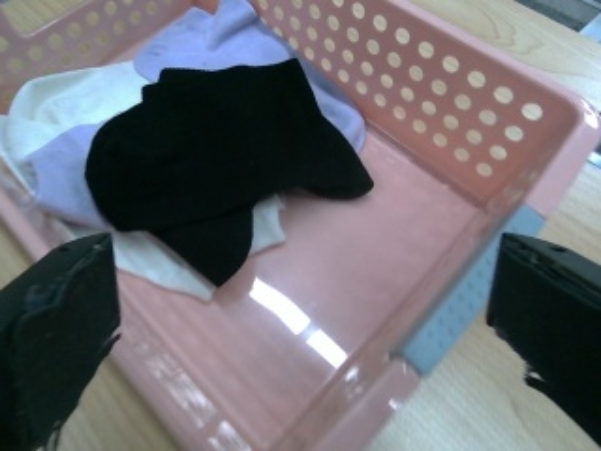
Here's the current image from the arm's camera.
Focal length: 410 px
What's the camera depth reading for the surface at x=354, y=46? In cm, please. Roughly is fine. Say it as you would aloud. -> Twenty-five centimetres.
Determine the distance from the surface at x=77, y=344 to the black sock at pixel x=226, y=149. In cm, please. Roughly is fine. Say it as you would aloud. -> Eighteen centimetres.
How far away does the black sock at pixel x=226, y=149 sit from the point where this was shot? In cm, please. Roughly is fine. Say it as you would aloud. -> Twenty-three centimetres.
Say which is nearer to the lens: the surface at x=77, y=344 or the surface at x=158, y=72. -> The surface at x=77, y=344.
How far is the surface at x=524, y=279 from me, looking through this camera? In cm, please. Roughly is fine. Say it as you would aloud. -> Eight centimetres.
